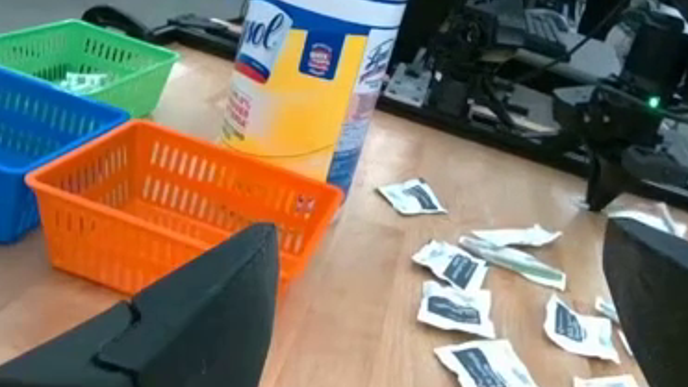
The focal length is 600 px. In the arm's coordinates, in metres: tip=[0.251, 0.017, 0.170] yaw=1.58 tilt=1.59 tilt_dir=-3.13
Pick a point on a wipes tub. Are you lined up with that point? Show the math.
Wipes tub: pixel (319, 30)
Spot straight below the gripper: below the image
Gap right in the image ≈ -0.047 m
Gap up in the image ≈ 0.273 m
Image right, in the arm's axes = (cos(yaw), sin(yaw)) = (cos(1.58), sin(1.58)) = (-0.009, 1.000)
Image up, in the arm's axes = (-sin(yaw), cos(yaw)) = (-1.000, -0.009)
Move = gap right · image right + gap up · image up = -0.047 · (-0.009, 1.000) + 0.273 · (-1.000, -0.009) = (-0.273, -0.049) m
Goal = tip + move = (0.251, 0.017) + (-0.273, -0.049) = (-0.022, -0.032) m
Length of the move = √((-0.273)² + (-0.049)²) = 0.277 m
Lined up (within 0.02 m)? 0.277 ≥ 0.02, so no
